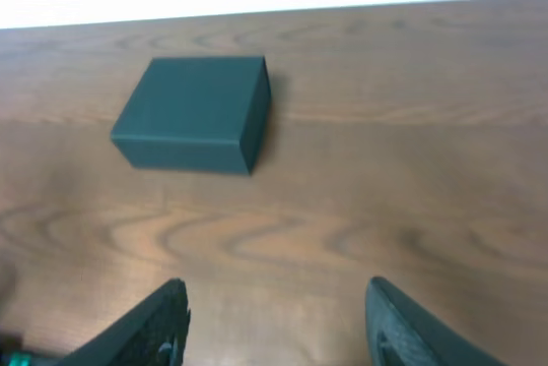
Does the matte dark teal-black square box at <190, 126> stretch wider than 9.4 cm?
yes
For this image, determine the depth of the matte dark teal-black square box at <190, 126>. (in centimetres) Just the number.
46.2
